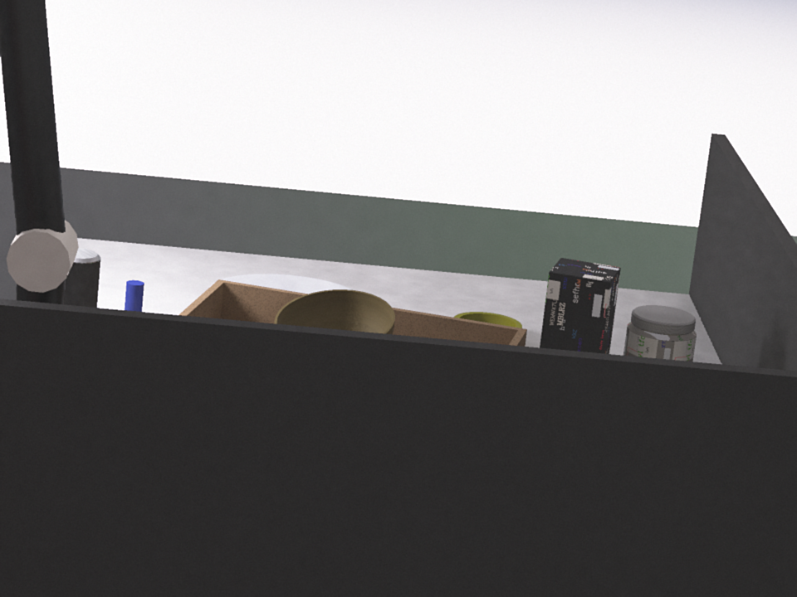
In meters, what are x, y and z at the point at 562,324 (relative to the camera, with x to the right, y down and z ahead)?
(0.194, 0.031, 3.041)

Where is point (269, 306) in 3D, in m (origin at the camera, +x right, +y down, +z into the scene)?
(-0.163, 0.010, 3.251)

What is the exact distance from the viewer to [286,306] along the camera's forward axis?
3.14 m

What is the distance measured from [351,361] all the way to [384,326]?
626 millimetres

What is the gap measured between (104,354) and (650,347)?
81.6 centimetres

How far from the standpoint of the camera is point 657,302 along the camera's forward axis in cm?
364.9

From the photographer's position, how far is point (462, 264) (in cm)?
702.2

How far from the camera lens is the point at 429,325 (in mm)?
3211

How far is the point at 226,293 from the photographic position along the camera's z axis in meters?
3.26

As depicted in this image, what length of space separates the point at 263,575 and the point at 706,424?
466mm

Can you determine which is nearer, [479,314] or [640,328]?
[640,328]

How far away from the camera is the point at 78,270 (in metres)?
3.08

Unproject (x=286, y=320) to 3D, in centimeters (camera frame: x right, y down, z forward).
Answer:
(-13.6, 2.7, 314.2)

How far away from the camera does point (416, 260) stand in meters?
7.01

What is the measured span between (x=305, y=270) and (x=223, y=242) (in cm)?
339.2

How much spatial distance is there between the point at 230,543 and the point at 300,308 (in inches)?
25.21

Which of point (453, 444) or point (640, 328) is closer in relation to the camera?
point (453, 444)

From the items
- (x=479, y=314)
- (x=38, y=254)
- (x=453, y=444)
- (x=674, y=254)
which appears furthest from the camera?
(x=674, y=254)

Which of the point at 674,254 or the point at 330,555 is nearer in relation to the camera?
the point at 330,555

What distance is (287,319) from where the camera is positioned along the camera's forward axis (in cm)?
314.3

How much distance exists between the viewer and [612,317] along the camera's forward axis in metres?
3.08

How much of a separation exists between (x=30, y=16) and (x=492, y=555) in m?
0.78

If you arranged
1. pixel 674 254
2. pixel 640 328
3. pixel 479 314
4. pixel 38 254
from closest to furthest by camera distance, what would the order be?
pixel 38 254, pixel 640 328, pixel 479 314, pixel 674 254
